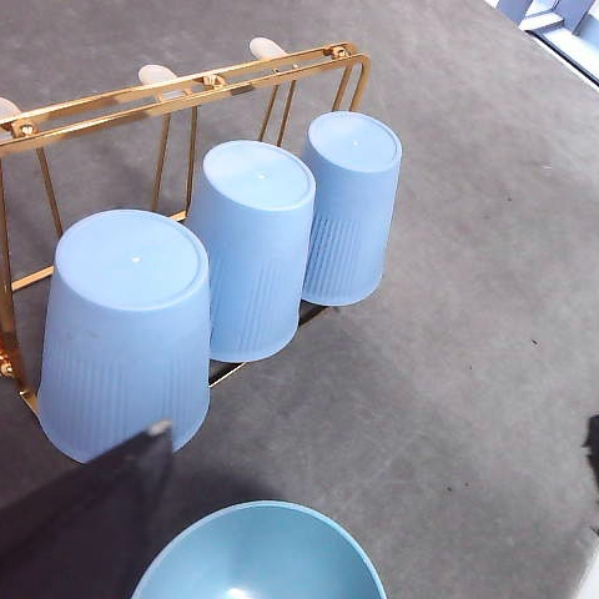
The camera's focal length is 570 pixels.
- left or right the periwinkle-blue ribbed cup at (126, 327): left
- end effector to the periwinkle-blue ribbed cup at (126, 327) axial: 9.7 centimeters
